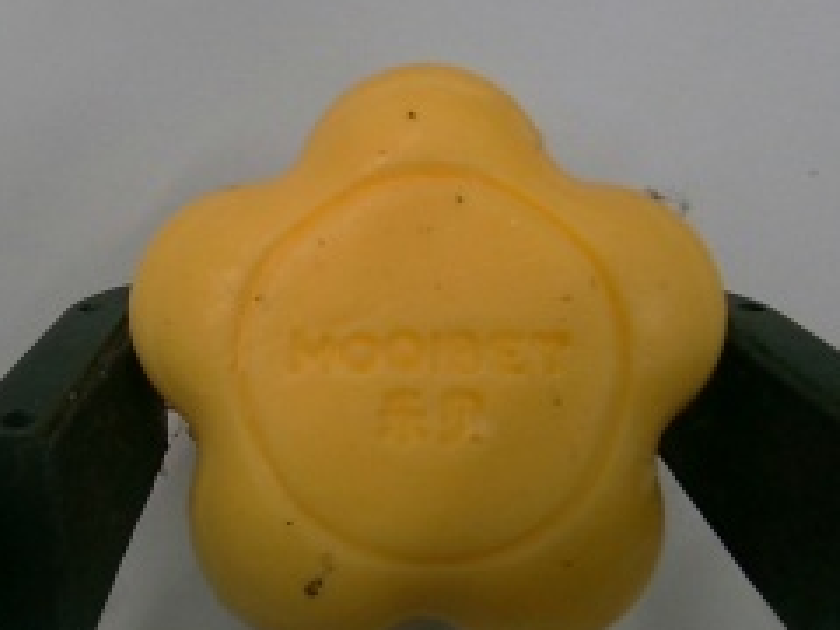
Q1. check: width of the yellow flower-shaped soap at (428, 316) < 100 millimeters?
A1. yes

